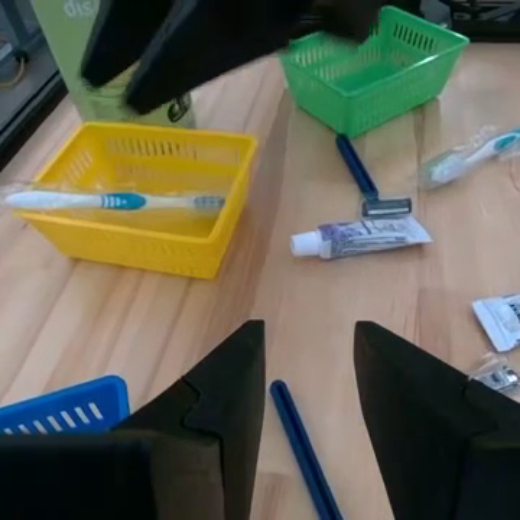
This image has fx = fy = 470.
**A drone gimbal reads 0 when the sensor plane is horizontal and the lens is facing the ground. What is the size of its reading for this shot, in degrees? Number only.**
41

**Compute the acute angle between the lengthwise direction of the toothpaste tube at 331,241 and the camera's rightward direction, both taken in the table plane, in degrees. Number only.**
12

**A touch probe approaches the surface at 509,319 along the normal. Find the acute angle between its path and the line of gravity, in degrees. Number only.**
13

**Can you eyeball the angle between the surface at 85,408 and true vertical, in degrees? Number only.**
12

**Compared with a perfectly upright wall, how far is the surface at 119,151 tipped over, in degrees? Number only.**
10

